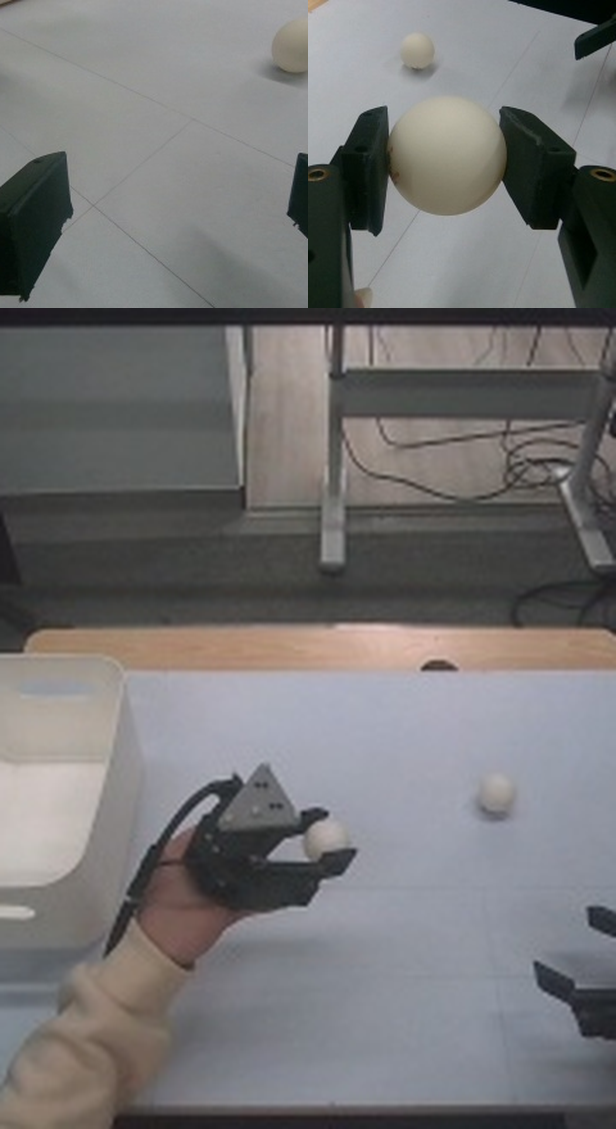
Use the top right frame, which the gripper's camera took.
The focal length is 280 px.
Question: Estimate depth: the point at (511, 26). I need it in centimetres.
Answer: The depth is 41.3 cm.

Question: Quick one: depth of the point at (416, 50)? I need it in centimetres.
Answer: Its depth is about 30.1 cm.

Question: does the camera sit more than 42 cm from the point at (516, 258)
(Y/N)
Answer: N

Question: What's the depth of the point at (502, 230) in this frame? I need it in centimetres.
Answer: It's about 22.4 cm away.

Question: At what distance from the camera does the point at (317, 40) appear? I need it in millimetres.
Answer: Close to 341 mm.

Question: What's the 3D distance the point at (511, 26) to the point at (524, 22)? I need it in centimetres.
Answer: That's roughly 2.4 cm.

